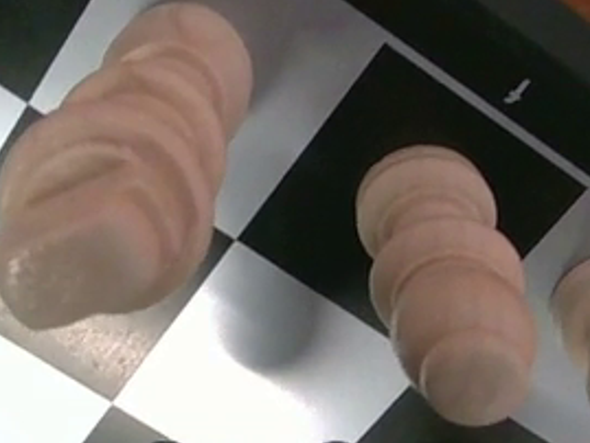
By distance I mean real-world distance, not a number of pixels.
### How far from point <321, 95> is point <485, 380>?
around 4.5cm

### How far off is point <321, 95> from whoever took this picture?
around 10.4cm

### Who's farther from the camera here, point <536, 277> or point <485, 380>?
point <536, 277>

### I'd like to know which is nearer the camera: point <38, 31> or point <115, 411>.
point <38, 31>

### How far is point <115, 411> from point <9, 382>?
around 1.6cm

### Please verify whether the lens is less than 5cm from point <9, 382>.
no

